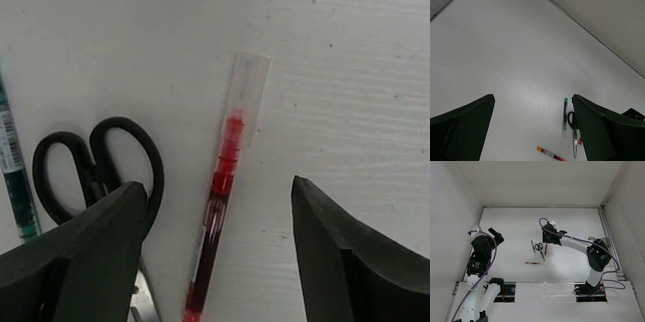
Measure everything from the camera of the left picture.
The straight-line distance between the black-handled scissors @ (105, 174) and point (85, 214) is 11.3 cm.
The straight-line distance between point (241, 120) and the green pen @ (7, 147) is 11.5 cm.
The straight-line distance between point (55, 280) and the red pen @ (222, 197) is 14.4 cm.
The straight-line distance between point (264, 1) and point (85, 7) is 8.4 cm.
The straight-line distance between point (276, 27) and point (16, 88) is 12.9 cm.
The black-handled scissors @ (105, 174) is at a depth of 22.3 cm.
